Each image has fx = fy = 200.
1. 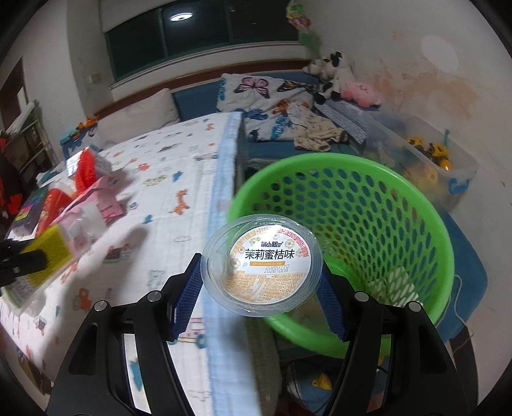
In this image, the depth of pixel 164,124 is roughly 105.7 centimetres.
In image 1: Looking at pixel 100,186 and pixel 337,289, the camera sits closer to pixel 337,289.
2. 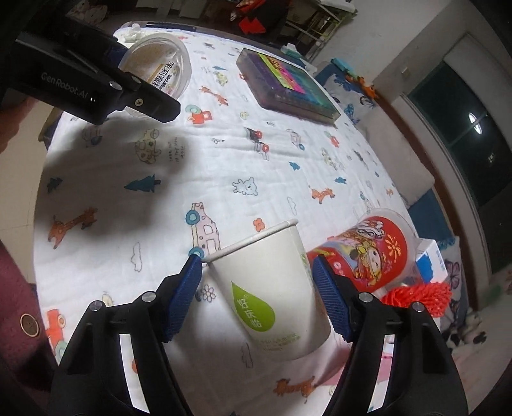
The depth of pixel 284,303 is 9.7 centimetres.
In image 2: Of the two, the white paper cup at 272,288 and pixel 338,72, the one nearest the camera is the white paper cup at 272,288.
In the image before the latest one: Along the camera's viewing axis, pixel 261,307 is 9.2 centimetres out.
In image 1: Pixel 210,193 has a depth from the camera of 25.9 centimetres.
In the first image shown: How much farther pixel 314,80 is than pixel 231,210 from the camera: 89.1 centimetres.
